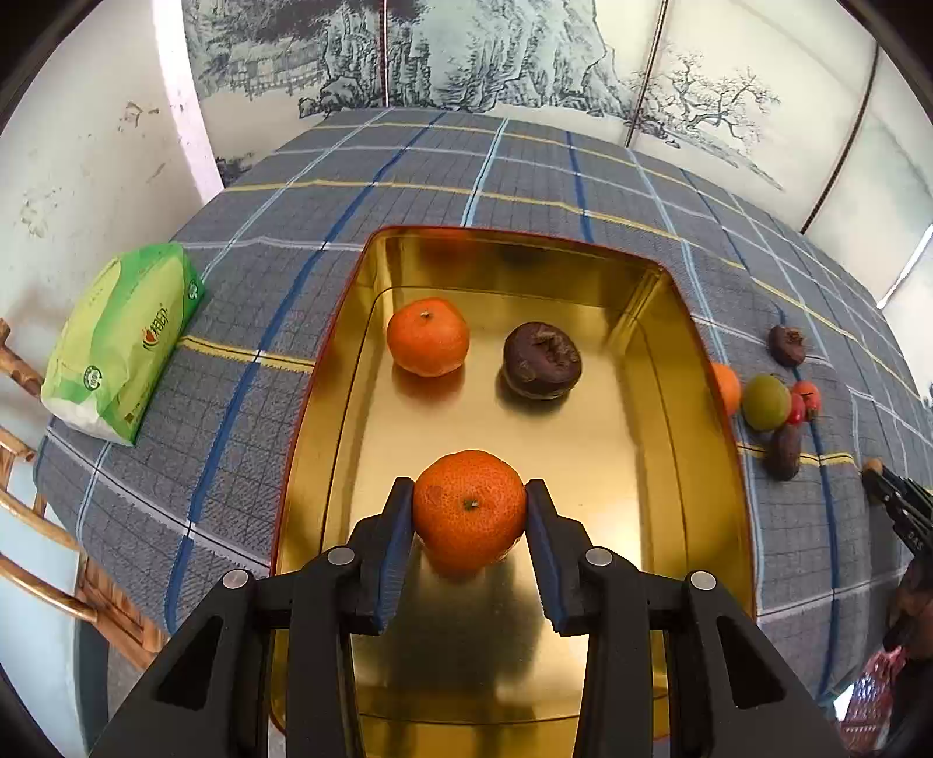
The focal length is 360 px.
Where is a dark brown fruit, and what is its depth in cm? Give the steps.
Position in the image: (542, 361)
Edge pixels: (541, 401), (543, 322)
Span in pixels = sqrt((543 - 541)^2 + (401 - 322)^2) = 79 px
True span ≈ 4.0 cm
Distance = focal length * true span / span in pixels = 360 * 4.0 / 79 = 18.2 cm
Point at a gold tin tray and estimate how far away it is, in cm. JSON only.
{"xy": [589, 443], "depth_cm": 17.8}
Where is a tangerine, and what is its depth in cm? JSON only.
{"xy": [469, 506], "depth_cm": 10.3}
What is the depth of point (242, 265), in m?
0.23
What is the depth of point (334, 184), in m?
0.30
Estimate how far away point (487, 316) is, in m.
0.21
